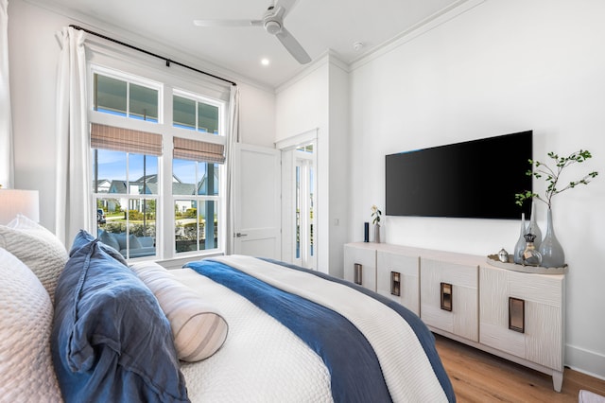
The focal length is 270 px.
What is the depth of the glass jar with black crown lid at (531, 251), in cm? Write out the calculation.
Edge pixels: (531, 233), (531, 266)
True span ≈ 23.7 cm
Span in the image = 266 - 233 = 33 px
Depth = focal length × true span / span in the image = 270 × 23.7 / 33 = 193.9 cm
